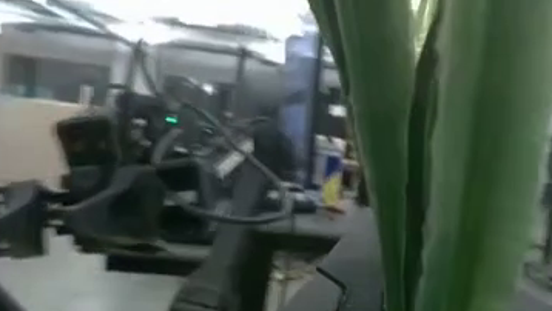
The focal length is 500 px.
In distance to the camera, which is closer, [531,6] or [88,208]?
[531,6]

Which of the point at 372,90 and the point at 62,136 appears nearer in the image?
the point at 372,90

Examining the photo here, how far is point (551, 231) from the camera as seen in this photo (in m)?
4.397

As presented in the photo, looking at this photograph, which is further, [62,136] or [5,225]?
[62,136]

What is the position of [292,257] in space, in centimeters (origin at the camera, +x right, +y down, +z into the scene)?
(4.3, 24.9, 122.8)

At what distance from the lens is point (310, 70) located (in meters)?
1.096

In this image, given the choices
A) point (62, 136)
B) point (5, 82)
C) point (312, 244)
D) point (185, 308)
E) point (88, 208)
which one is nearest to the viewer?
point (88, 208)

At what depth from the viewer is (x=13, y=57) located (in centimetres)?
485.4

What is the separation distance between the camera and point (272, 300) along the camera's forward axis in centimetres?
117.9

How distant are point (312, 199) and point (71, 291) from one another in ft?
7.939

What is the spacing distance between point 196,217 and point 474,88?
0.381m

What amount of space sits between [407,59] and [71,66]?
5.173 m

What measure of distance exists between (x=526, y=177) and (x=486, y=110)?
0.034ft

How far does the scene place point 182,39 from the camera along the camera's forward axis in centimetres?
443.6

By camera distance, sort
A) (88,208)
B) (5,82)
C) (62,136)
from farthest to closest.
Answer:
(5,82), (62,136), (88,208)

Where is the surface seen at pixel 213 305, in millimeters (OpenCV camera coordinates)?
(-76, 190, 653)

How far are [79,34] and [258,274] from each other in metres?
4.258

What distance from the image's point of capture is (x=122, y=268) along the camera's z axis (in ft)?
3.860

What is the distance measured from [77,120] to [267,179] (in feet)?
1.187

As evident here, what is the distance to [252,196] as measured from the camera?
0.737 meters

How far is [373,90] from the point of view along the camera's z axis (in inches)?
2.65

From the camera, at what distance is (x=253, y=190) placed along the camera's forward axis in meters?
0.739

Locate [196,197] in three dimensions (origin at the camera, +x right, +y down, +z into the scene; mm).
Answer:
(-63, 34, 420)
